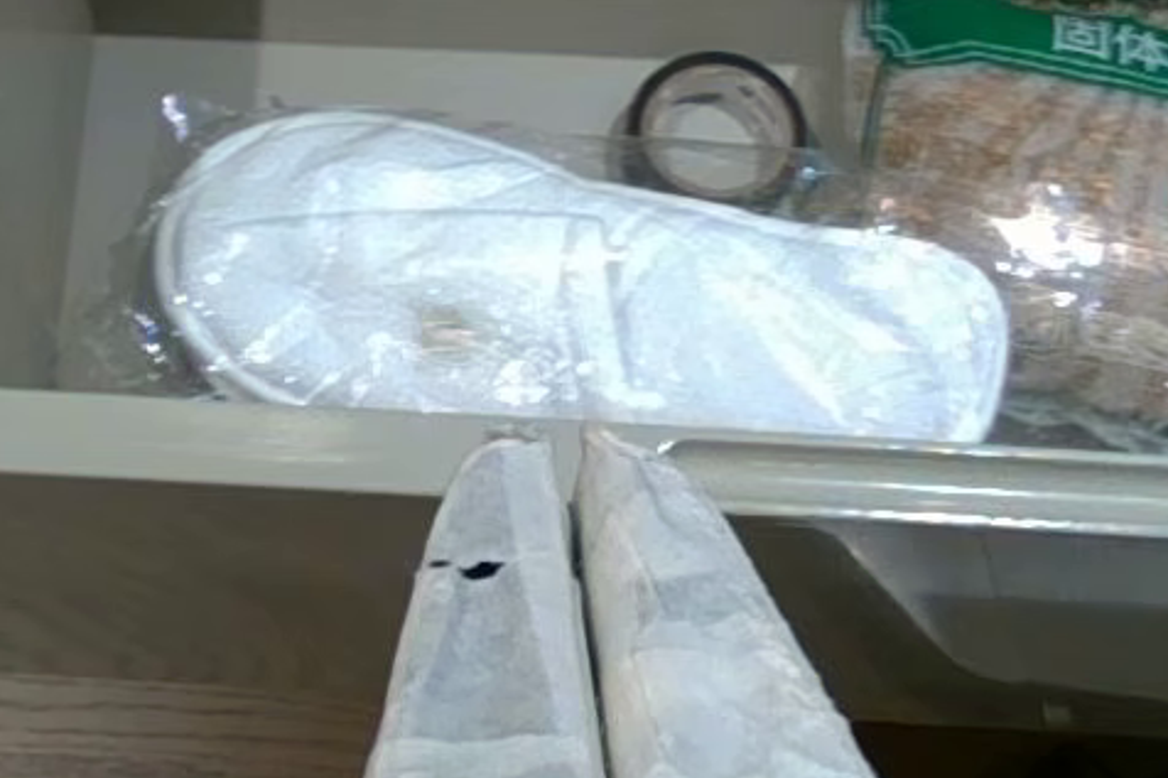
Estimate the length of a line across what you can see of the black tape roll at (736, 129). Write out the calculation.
Real size ≈ 6.7 cm
Edge pixels: (629, 108), (809, 144)
Size in pixels = √((809 - 629)² + (144 - 108)²) = 184 px
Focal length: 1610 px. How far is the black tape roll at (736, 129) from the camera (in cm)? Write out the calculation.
Distance = focal length · real size / size in pixels = 1610 · 6.7 / 184 = 58.6 cm
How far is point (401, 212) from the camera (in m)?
0.542
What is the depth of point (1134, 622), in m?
0.383
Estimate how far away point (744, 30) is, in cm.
58.4
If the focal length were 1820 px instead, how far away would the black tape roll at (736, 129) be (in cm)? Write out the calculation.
Distance = focal length · real size / size in pixels = 1820 · 6.7 / 184 = 66.3 cm
